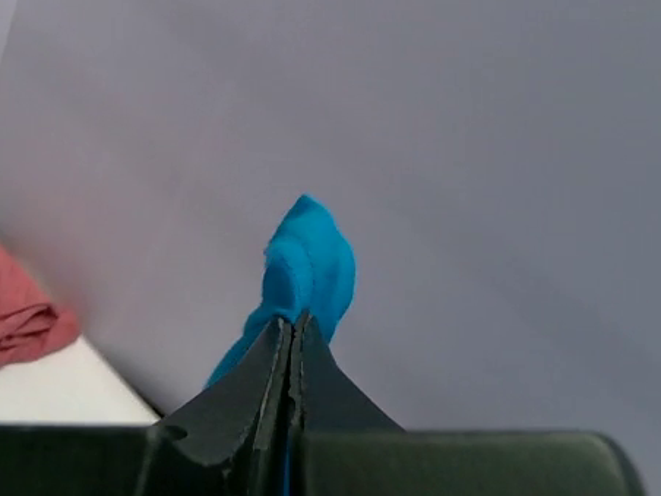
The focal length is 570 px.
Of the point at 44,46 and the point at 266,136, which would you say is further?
the point at 44,46

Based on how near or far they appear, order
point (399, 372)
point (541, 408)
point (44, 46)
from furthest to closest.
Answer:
point (44, 46), point (399, 372), point (541, 408)

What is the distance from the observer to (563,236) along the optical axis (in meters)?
0.59

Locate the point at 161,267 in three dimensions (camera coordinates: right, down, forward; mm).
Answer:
(-252, 29, 850)

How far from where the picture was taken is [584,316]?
59.3cm

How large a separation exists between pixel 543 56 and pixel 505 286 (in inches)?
9.34

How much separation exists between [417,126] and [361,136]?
0.07 m

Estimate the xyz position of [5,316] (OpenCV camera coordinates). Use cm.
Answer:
(-47.7, 10.1, 82.2)

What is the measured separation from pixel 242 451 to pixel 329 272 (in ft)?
0.29

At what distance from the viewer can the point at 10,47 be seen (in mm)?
883

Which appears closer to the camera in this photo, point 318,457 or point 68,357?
point 318,457

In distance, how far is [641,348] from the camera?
0.57m

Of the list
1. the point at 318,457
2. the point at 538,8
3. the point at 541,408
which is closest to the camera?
the point at 318,457

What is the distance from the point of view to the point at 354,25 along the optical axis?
65.0 centimetres

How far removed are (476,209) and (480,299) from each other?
0.10 m

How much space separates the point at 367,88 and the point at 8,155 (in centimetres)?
64.2

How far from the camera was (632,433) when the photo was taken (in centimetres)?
58.8

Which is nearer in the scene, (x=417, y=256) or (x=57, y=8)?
(x=417, y=256)

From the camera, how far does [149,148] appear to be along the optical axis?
2.669ft

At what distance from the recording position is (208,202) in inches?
31.02

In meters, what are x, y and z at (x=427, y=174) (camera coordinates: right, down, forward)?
(0.108, -0.081, 0.643)

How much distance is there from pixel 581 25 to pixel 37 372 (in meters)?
0.83

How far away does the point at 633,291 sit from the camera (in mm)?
569
